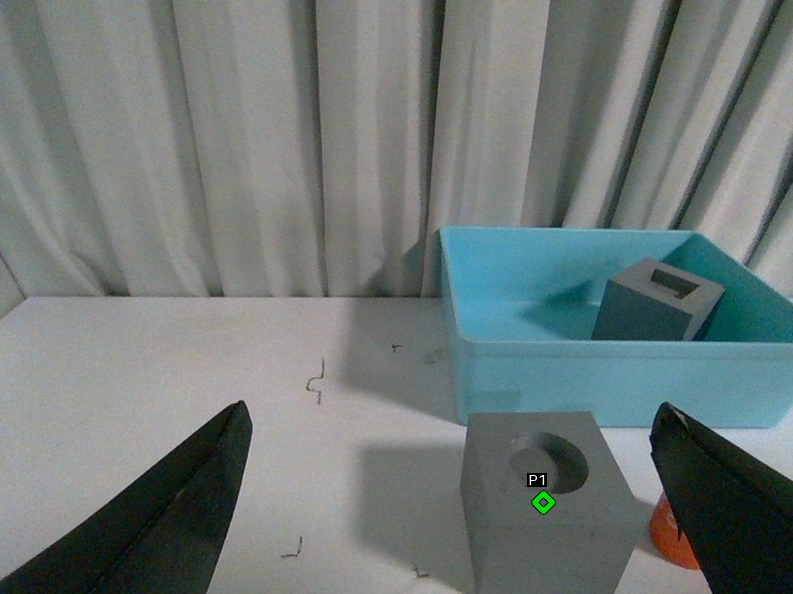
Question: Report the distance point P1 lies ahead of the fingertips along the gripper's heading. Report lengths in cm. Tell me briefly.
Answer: Looks like 12 cm.

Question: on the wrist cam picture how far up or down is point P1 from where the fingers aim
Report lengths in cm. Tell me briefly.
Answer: Looks like 18 cm down.

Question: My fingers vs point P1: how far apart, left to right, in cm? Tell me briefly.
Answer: About 8 cm right, I think.

